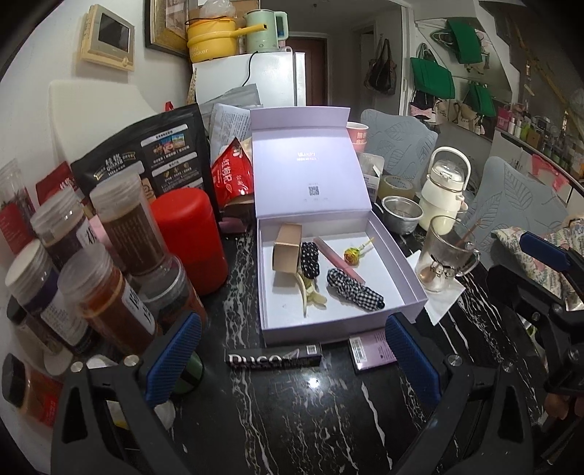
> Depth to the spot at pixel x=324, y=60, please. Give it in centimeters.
about 273.2 cm
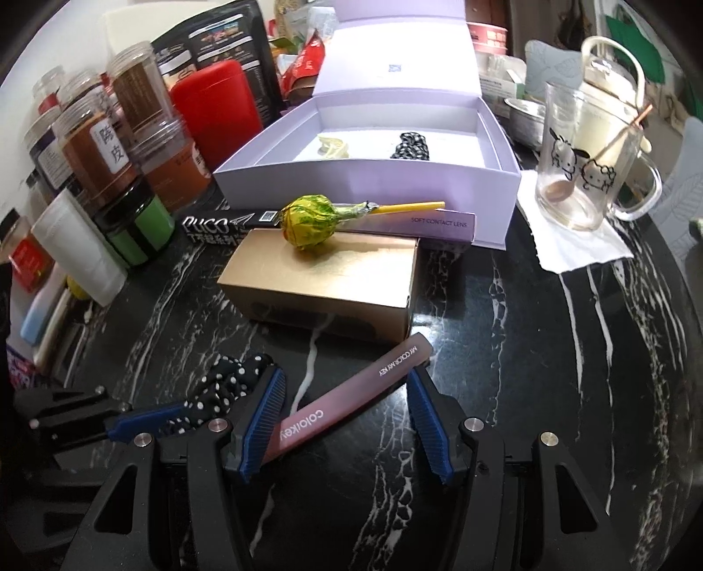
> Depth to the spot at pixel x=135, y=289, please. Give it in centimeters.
about 21.1 cm
